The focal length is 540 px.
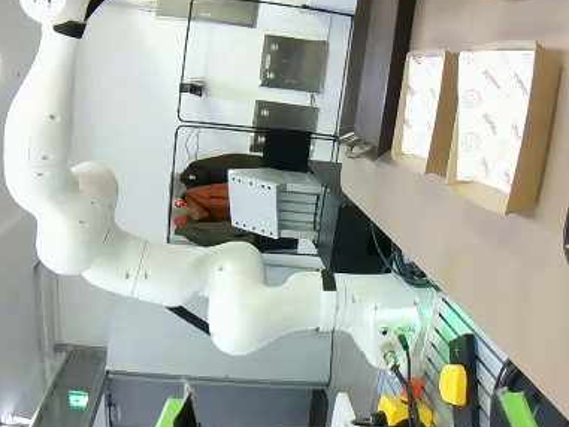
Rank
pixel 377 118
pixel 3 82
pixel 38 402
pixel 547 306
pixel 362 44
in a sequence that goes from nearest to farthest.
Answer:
pixel 547 306 → pixel 377 118 → pixel 362 44 → pixel 3 82 → pixel 38 402

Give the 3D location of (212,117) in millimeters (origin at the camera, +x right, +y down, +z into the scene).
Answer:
(-571, -763, 4225)

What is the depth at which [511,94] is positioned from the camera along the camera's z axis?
45.8 centimetres

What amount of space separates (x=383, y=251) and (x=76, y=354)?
363.5 centimetres

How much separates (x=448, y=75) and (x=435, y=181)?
136mm

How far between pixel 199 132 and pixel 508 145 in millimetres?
3931

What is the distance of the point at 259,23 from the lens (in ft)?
13.331

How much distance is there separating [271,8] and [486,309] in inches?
155.60

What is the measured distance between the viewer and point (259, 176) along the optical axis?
7.152 ft

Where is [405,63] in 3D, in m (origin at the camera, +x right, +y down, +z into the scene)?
(0.177, -0.226, 0.774)

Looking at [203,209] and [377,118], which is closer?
[377,118]

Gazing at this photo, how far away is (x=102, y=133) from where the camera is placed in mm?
4163

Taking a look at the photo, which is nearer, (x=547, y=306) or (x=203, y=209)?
(x=547, y=306)

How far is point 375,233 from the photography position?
1802mm

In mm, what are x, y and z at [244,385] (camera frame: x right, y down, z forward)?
(-379, 1542, 4693)

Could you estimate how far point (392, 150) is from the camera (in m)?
0.773

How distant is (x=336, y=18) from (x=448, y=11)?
12.147 feet

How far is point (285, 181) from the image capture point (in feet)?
6.993

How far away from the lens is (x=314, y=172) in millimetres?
2360

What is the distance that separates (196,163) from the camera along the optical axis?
4.194 meters

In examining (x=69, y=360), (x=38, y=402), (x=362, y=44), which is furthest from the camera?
(x=69, y=360)

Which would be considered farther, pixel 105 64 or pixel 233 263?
pixel 105 64

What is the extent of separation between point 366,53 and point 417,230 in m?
0.463
